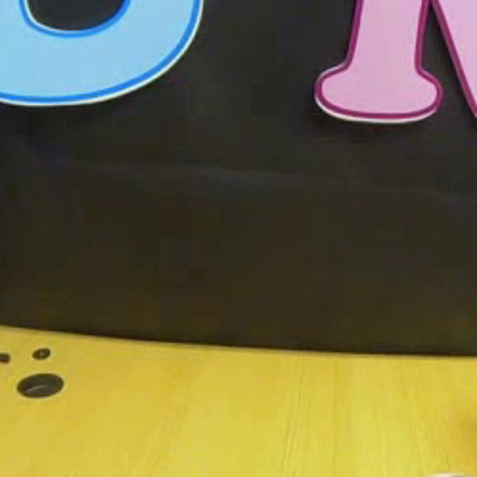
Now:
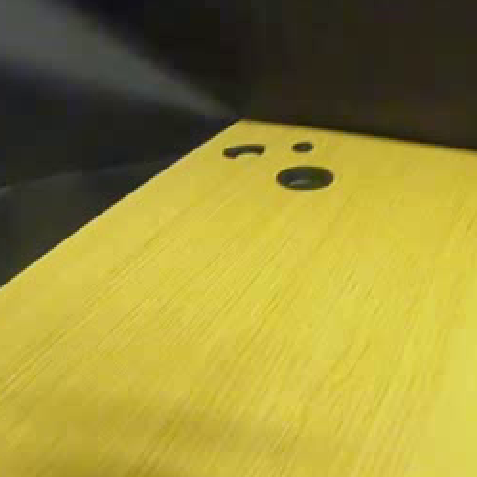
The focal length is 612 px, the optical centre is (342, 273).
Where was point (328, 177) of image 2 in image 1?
[59, 383]
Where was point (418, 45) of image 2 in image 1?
[115, 261]
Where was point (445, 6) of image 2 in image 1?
[131, 229]
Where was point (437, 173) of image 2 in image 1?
[146, 367]
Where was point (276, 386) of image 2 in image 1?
out of view
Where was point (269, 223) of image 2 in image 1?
[11, 429]
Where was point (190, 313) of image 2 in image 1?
out of view
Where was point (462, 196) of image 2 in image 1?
[163, 389]
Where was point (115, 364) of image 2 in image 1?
out of view
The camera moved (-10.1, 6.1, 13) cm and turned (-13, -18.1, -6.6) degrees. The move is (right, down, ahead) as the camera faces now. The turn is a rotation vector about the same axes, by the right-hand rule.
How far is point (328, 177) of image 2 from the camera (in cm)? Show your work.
In image 1: (59, 383)
Lens distortion: too large to triangulate
Depth ≈ 57.6 cm
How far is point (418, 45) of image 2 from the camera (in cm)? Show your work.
In image 1: (115, 261)
Lens distortion: too large to triangulate
Depth ≈ 53.5 cm
